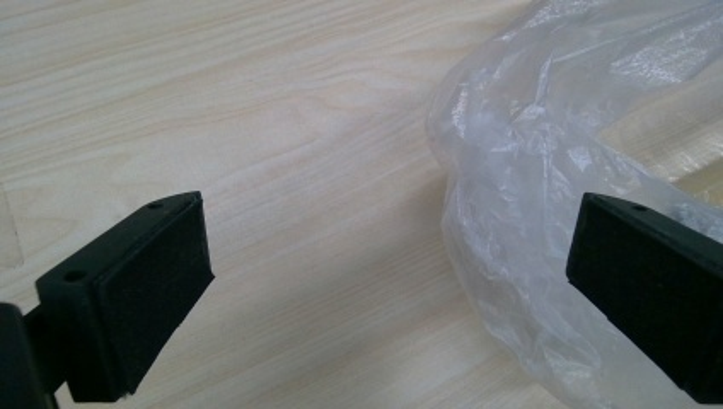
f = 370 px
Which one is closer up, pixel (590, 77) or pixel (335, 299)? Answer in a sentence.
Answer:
Pixel (335, 299) is closer to the camera.
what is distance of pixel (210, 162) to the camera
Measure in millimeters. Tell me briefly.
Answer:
Looks like 175 mm.
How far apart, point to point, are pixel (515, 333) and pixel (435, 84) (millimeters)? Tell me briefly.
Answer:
approx 129 mm
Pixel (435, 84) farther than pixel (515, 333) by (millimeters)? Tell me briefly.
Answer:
Approximately 40 mm.
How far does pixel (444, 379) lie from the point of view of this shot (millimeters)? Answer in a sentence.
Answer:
It's roughly 155 mm from the lens.
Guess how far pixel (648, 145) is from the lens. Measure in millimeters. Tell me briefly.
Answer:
Approximately 198 mm.
